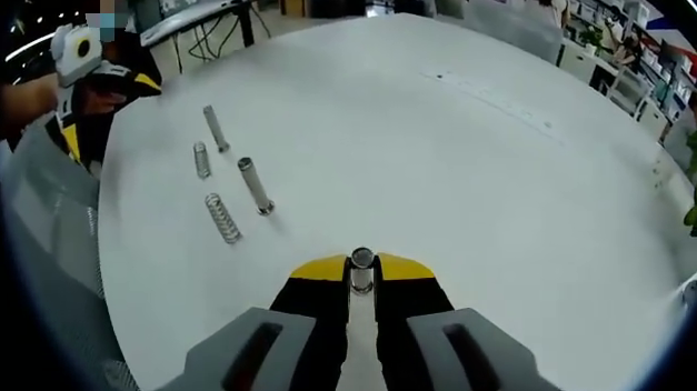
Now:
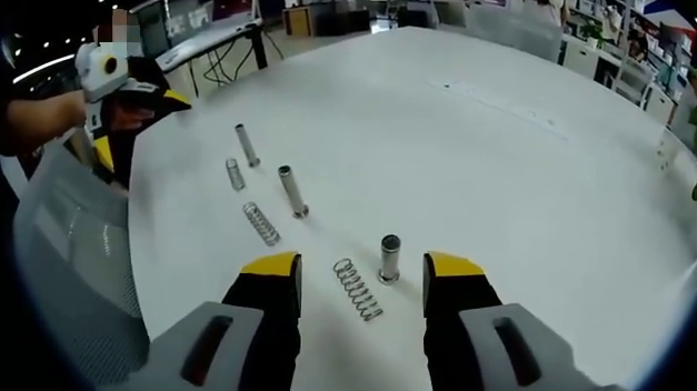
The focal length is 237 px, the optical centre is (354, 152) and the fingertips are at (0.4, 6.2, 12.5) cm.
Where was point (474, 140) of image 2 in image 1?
[466, 138]
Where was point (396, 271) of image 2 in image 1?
[369, 282]
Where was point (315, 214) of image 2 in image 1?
[279, 211]
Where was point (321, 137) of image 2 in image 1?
[298, 123]
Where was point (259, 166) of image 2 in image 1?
[229, 151]
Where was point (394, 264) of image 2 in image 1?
[366, 277]
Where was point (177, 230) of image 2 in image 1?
[141, 219]
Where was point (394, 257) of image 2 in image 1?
[366, 270]
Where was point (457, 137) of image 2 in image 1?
[448, 133]
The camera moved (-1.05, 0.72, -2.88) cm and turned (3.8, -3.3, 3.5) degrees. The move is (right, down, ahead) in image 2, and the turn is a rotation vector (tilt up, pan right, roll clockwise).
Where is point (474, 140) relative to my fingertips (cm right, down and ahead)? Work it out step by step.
In image 1: (466, 138)
Lens distortion: small
With the camera's turn undone = (466, 138) rotated by (-3.8, 3.3, -3.5) degrees = (482, 146)
Disparity in x = 482 − 474 = 8 px, too small to triangulate
Estimated depth ≈ 29.4 cm
Right of the camera ≈ 16.4 cm
Down from the camera ≈ -1.7 cm
Offset = (right, down, depth) − fingertips = (16.4, -1.7, 29.4) − (0.4, 6.2, 12.5) = (16.0, -7.9, 16.9) cm
Between the fingers? no
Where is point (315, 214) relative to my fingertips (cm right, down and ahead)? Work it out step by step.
In image 1: (279, 211)
Lens distortion: small
With the camera's turn undone = (279, 211) rotated by (-3.8, 3.3, -3.5) degrees = (297, 231)
Disparity in x = 297 − 315 = -18 px
Pixels from centre = 297 − 354 = -57 px
Depth = (focal length × move right − pixels from centre × move ahead) ÷ disparity = (237 × (-1.05) − (-57) × (-2.88)) ÷ (-18) = (-248.85 − 164.16) ÷ (-18) = -413.01 ÷ (-18) = 22.9 cm
Right of the camera ≈ -3.9 cm
Down from the camera ≈ 6.2 cm
Offset = (right, down, depth) − fingertips = (-3.9, 6.2, 22.9) − (0.4, 6.2, 12.5) = (-4.3, 0.0, 10.4) cm
Between the fingers? no
